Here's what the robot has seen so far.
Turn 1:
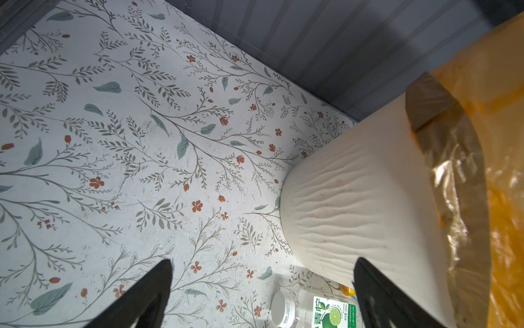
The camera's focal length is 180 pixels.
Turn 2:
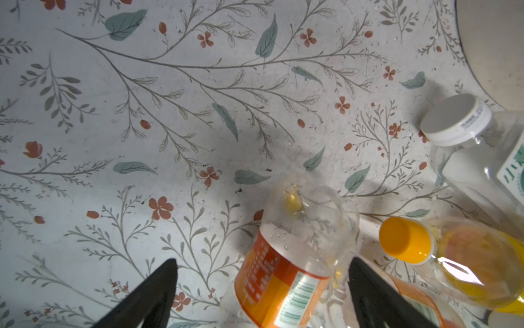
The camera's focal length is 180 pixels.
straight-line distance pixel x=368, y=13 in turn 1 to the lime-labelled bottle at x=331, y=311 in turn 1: 48 cm.
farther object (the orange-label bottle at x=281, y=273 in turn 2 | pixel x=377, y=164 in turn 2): Pixel x=377, y=164 in turn 2.
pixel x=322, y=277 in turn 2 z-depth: 12 cm.
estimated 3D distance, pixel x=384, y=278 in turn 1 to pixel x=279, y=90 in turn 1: 40 cm.
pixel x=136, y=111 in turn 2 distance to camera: 15 cm.
